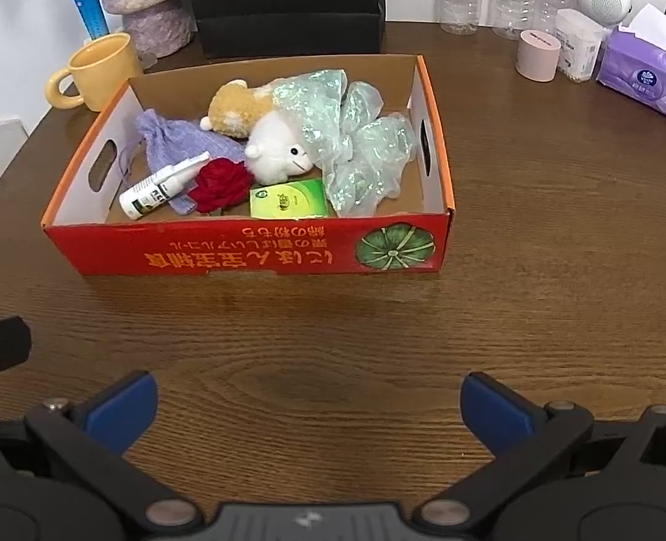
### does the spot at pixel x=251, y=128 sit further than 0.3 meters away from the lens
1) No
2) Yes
2) Yes

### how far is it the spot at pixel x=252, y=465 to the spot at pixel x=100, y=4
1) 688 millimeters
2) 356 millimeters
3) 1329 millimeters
1) 688 millimeters

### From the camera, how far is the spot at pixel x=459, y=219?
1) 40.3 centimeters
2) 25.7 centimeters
1) 40.3 centimeters

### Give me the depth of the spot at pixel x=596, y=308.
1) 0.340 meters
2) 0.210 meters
1) 0.340 meters

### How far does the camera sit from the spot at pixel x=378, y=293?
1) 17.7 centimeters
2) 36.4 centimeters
2) 36.4 centimeters

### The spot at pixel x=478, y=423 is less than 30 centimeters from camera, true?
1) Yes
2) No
1) Yes

